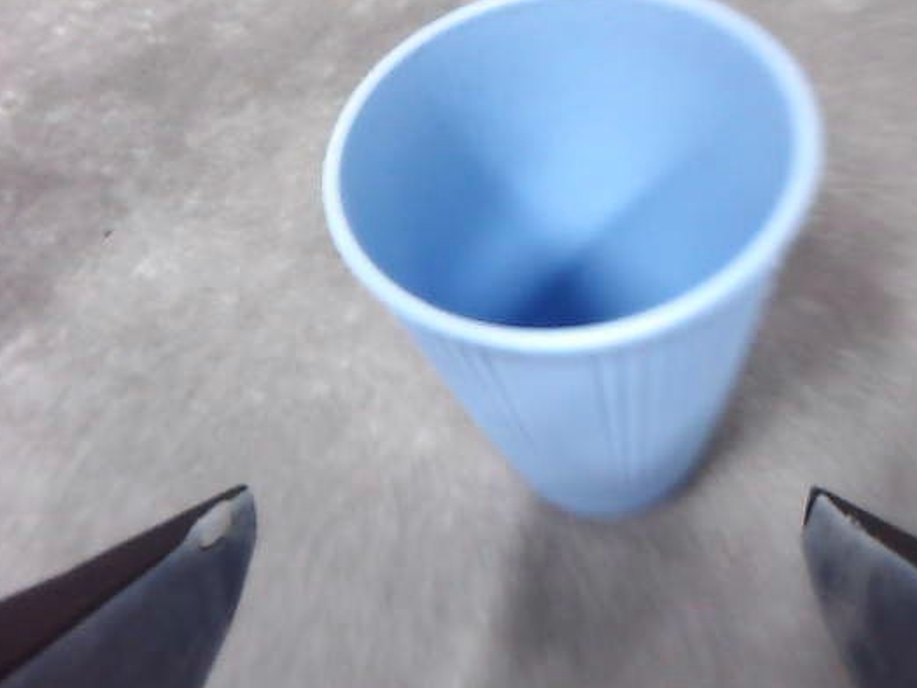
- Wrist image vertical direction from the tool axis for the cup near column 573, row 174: Up.
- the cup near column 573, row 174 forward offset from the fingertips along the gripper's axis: 74 millimetres.
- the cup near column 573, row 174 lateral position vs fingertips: 10 millimetres to the right.
